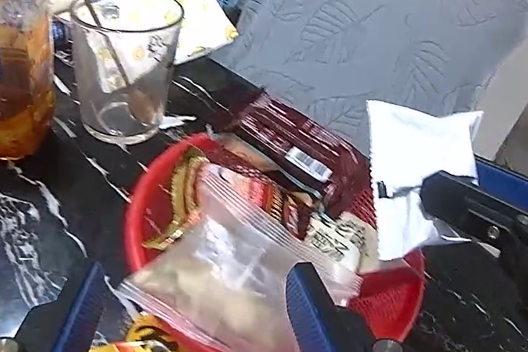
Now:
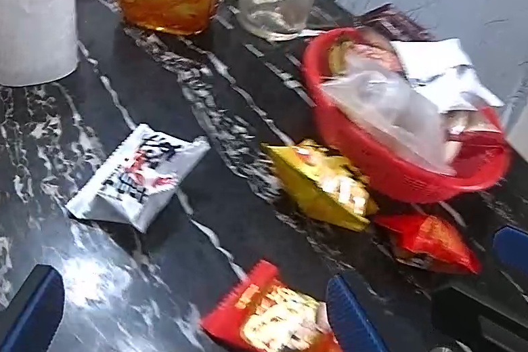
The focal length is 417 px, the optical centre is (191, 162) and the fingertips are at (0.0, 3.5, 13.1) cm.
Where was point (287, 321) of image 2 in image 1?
out of view
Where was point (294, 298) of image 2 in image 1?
out of view
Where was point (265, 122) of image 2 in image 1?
[102, 280]
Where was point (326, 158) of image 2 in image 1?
out of view
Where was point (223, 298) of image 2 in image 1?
out of view
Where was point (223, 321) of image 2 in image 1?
out of view
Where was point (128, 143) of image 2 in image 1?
out of view
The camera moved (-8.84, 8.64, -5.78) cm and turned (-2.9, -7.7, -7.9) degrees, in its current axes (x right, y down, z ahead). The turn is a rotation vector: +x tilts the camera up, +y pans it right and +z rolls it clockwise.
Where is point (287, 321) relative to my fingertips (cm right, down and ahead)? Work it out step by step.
Same point in image 1: out of view, so can't triangulate
Estimated depth ≈ 19.0 cm
Right of the camera ≈ 4.7 cm
Down from the camera ≈ 7.8 cm
Offset = (right, down, depth) - fingertips = (4.7, 7.8, 19.0) - (0.0, 3.5, 13.1) = (4.7, 4.3, 5.9) cm
Is that point where the fingertips would close? no
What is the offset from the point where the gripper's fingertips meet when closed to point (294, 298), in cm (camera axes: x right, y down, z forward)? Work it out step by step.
Same point in image 1: out of view, so can't triangulate
Estimated depth ≈ 19.8 cm
Right of the camera ≈ 5.2 cm
Down from the camera ≈ 6.9 cm
Offset = (right, down, depth) - fingertips = (5.2, 6.9, 19.8) - (0.0, 3.5, 13.1) = (5.2, 3.4, 6.7) cm
Is that point where the fingertips would close? no
